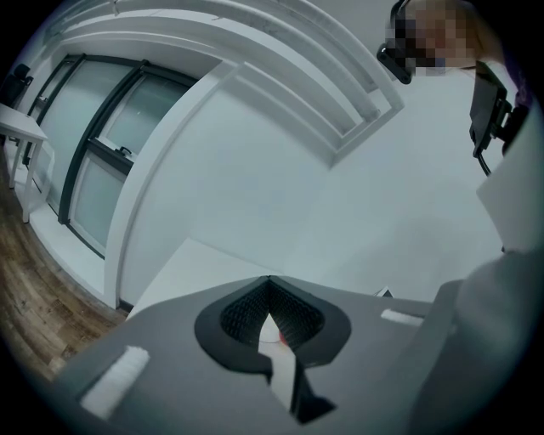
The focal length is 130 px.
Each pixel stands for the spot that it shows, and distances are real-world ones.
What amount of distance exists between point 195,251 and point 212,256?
0.272 feet

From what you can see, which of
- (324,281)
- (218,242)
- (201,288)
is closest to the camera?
(201,288)

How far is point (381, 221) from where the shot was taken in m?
0.417

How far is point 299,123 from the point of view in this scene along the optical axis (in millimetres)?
726

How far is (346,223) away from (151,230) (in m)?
0.985

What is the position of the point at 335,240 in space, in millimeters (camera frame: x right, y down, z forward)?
(304, 118, 567)

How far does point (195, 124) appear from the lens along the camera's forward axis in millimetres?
536

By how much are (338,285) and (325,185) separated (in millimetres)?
618

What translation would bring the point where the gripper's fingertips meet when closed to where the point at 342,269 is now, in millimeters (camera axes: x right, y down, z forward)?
(285, 170, 359)

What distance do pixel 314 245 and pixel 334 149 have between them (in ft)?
2.376

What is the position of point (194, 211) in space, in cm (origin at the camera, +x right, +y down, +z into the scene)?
(-39.3, -2.1, 59.8)

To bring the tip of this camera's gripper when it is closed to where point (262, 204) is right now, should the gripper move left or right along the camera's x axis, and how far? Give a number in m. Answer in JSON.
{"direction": "left", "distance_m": 0.059}

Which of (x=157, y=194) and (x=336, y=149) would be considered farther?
(x=336, y=149)

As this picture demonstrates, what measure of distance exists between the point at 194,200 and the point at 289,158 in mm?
586

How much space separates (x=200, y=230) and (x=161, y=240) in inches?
8.77

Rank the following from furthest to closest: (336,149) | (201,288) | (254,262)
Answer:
1. (336,149)
2. (254,262)
3. (201,288)

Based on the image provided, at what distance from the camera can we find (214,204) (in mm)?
627

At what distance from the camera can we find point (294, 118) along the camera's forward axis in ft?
2.329

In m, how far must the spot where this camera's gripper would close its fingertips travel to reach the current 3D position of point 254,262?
0.671

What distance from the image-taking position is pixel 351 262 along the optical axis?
1.474ft

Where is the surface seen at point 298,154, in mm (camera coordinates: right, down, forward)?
(172, -388, 747)

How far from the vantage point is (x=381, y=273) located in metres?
0.335

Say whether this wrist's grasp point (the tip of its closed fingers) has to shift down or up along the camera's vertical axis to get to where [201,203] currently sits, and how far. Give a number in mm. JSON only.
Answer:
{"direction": "up", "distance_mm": 117}

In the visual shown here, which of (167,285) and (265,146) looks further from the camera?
(265,146)

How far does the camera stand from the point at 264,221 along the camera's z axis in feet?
2.381

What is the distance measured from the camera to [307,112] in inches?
28.94

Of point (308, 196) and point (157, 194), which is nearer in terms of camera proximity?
point (157, 194)
